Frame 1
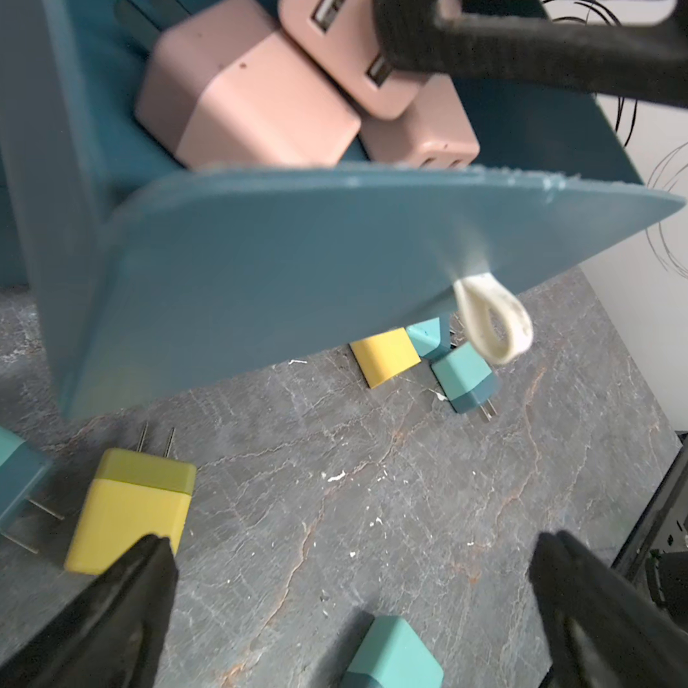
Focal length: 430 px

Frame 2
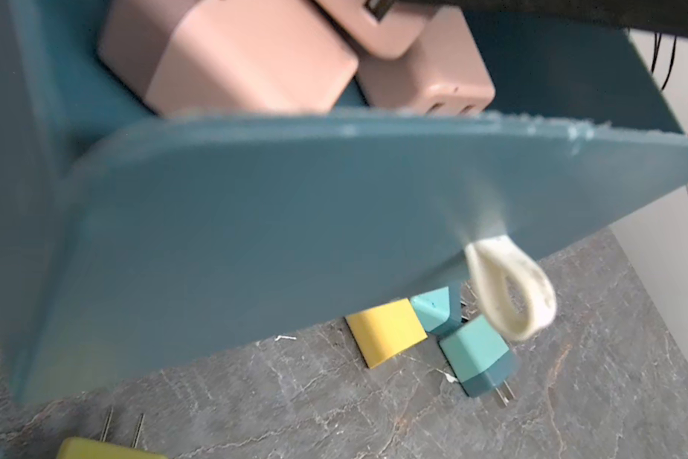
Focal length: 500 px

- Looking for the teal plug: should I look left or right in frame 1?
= right
